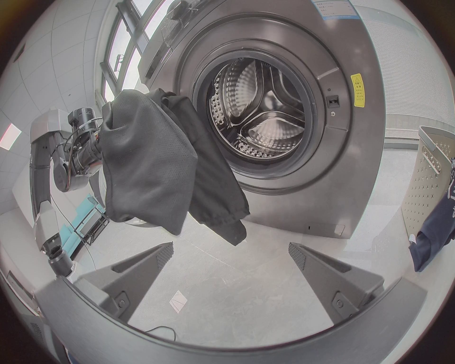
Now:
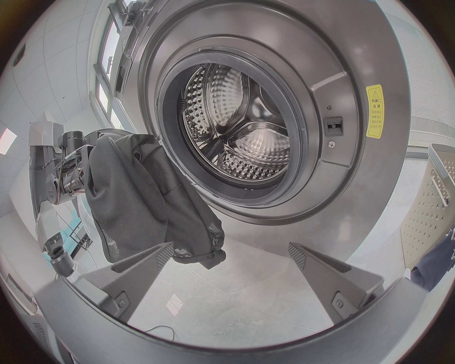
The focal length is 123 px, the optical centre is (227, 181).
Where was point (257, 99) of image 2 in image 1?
[270, 92]
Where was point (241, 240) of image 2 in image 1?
[255, 221]
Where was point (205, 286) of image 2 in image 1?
[220, 267]
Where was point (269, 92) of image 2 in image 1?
[290, 79]
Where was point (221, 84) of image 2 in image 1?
[235, 80]
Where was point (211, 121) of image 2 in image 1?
[226, 113]
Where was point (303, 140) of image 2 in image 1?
[313, 111]
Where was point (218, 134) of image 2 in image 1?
[232, 124]
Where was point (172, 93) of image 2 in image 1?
[209, 79]
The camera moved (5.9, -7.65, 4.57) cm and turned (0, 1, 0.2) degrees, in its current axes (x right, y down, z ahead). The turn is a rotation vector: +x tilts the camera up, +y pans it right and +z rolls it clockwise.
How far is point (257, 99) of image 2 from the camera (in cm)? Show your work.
In image 1: (270, 92)
Lens distortion: too large to triangulate
Estimated depth ≈ 35.9 cm
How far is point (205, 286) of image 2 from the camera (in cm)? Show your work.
In image 1: (220, 267)
Lens distortion: too large to triangulate
Estimated depth ≈ 42.7 cm
